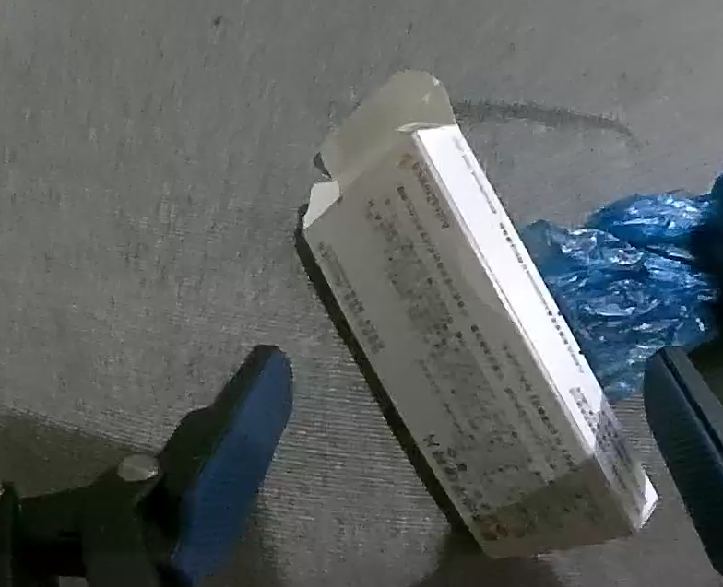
Q: Checking: how far is the point at (544, 523) from my camera right now? (in millimeters) Just the number.
A: 122
Q: Distance from camera to the point at (75, 264) minus distance to the point at (440, 148): what is it? (in millimeters) Just the number.
A: 25
Q: camera to the point at (711, 170) distance pls
(in millimeters) Just the number.
A: 174
Q: Now find how far the point at (544, 523) is from the point at (494, 257). (in millimeters) Just the number.
A: 65
Q: the camera and the point at (494, 257) more than 51mm apart?
A: Yes.
Q: The point at (156, 200) is how far from the camera? (in millimeters) Just the number.
A: 154
Q: Under 100mm from the camera, the point at (613, 165)?
A: No.
Q: I need the actual distance from the point at (613, 165) to the point at (156, 200), not the on-screen one. (in millimeters) Just the number.
A: 144
